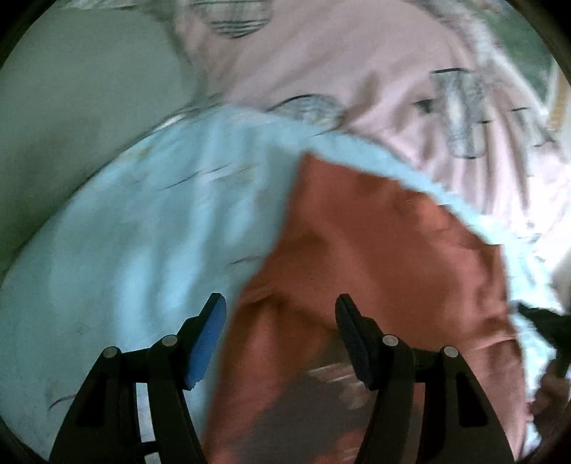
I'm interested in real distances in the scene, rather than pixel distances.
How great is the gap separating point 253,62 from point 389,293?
16.74 inches

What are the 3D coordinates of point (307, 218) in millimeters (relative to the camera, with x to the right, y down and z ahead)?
(26, -21, 218)

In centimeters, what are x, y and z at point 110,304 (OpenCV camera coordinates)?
(-12.7, 4.9, 12.3)

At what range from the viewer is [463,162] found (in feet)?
1.075

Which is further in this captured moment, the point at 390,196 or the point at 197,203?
the point at 390,196

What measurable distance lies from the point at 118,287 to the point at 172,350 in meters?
0.110

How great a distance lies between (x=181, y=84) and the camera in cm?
27.8

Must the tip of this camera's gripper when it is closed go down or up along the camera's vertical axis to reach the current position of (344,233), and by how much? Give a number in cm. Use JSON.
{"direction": "up", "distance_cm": 4.1}

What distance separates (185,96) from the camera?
0.982 ft

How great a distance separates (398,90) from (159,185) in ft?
1.326

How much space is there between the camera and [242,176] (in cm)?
24.5

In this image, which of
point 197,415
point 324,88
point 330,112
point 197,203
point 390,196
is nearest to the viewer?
point 197,415

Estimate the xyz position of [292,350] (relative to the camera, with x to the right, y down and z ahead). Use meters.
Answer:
(0.008, 0.077, 0.139)

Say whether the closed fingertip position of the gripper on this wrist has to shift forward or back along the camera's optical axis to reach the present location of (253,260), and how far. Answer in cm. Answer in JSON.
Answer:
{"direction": "forward", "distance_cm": 5.5}

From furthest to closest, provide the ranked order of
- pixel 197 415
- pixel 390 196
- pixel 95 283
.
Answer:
1. pixel 390 196
2. pixel 95 283
3. pixel 197 415

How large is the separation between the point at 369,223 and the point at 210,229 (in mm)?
175

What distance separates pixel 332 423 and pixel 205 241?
175 mm

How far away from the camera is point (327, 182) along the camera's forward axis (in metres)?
0.255

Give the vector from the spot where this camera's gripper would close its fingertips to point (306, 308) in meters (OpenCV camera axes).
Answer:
(0.019, 0.018, 0.032)

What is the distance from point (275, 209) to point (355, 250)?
93mm

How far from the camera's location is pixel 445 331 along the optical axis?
0.180 meters

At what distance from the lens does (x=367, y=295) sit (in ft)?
0.614

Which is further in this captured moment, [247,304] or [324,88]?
[324,88]

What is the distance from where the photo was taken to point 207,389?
111mm

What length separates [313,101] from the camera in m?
0.345

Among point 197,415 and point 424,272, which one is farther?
point 424,272

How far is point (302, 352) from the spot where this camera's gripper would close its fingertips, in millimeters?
47
